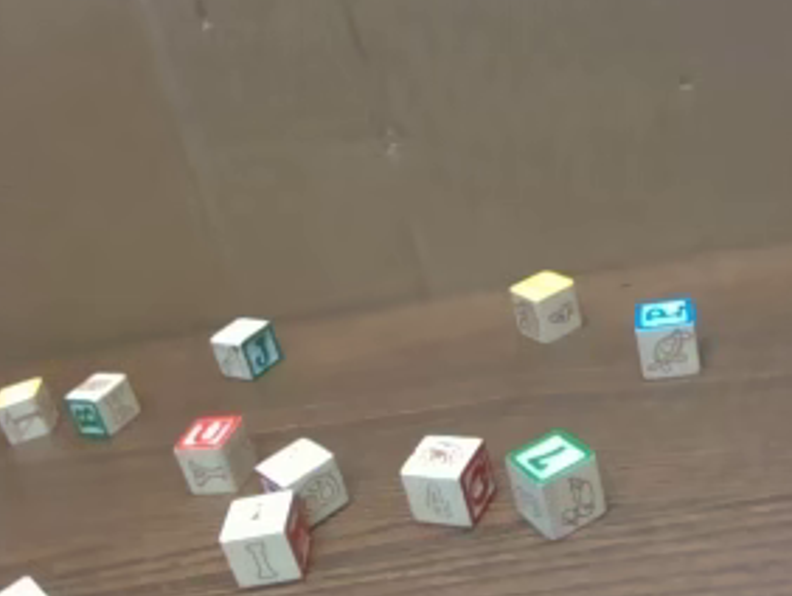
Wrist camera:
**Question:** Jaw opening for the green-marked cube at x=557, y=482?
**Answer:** 39 millimeters.

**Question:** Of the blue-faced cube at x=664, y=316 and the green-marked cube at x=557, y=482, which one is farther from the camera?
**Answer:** The blue-faced cube.

